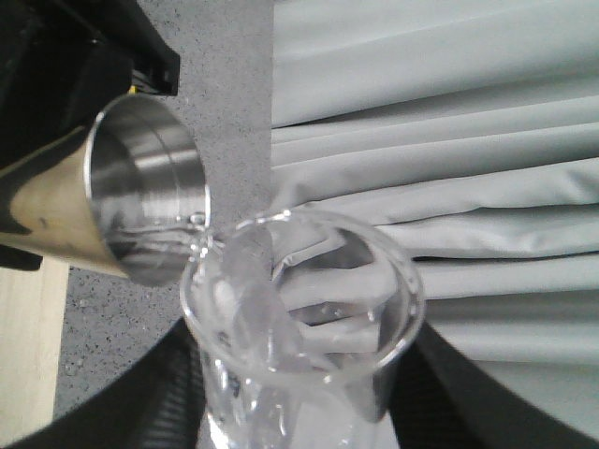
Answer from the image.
range to the steel cup located at (140, 188) - 4.9 inches
the spot at (230, 374)/the spot at (137, 351) farther from lens - the spot at (137, 351)
proximity winner the spot at (531, 88) vs the spot at (35, 233) - the spot at (35, 233)
the spot at (379, 369) z distance from camera - 3.4 inches
spatial distance the spot at (35, 233) to the steel cup located at (140, 188) - 1.2 inches
real distance the spot at (223, 330) to the spot at (137, 351) - 10.6 inches
